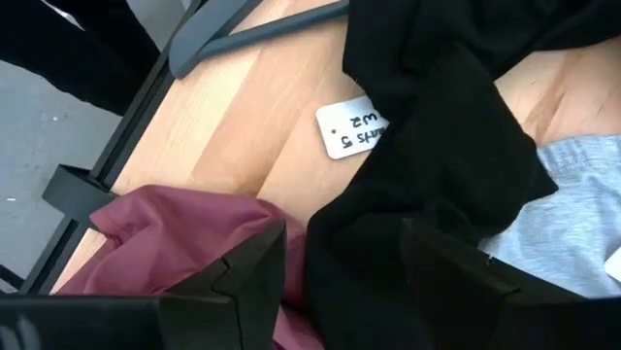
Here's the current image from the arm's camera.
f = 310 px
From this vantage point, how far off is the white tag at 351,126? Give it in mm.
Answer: 199 millimeters
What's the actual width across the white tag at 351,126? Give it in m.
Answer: 0.041 meters
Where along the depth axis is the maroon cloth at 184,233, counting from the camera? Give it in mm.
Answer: 192 millimeters
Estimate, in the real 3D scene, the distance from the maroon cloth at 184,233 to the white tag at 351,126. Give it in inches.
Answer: 4.8 inches
